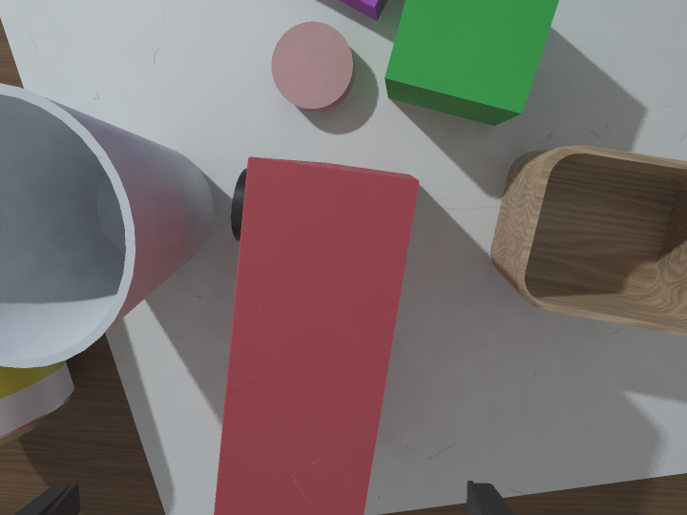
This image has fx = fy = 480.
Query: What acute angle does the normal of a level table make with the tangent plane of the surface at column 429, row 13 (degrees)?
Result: 90°
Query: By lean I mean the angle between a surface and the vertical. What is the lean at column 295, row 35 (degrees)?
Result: 90°
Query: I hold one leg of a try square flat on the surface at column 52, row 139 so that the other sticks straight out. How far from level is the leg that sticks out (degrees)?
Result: 9°
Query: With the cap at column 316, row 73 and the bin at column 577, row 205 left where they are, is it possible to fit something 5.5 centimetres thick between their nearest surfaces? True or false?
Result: True
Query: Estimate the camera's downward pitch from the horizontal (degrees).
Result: 78°
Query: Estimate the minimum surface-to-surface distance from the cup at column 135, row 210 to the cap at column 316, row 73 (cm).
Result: 5.2 centimetres
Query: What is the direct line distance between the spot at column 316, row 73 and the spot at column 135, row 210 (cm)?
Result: 10.3 centimetres
